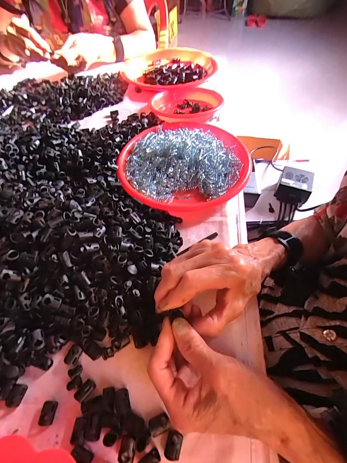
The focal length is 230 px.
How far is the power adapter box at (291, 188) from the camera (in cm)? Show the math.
Edges: (299, 168), (290, 204)
Actual span ≈ 9.0 cm
Span in pixels = √((299 − 290)² + (204 − 168)²) = 37 px
Depth = focal length × actual span / span in pixels = 230 × 9.0 / 37 = 55.9 cm
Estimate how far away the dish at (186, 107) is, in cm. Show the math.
Edges: (148, 104), (222, 104)
Actual span ≈ 17.0 cm
Span in pixels = 222 − 148 = 74 px
Depth = focal length × actual span / span in pixels = 230 × 17.0 / 74 = 52.8 cm
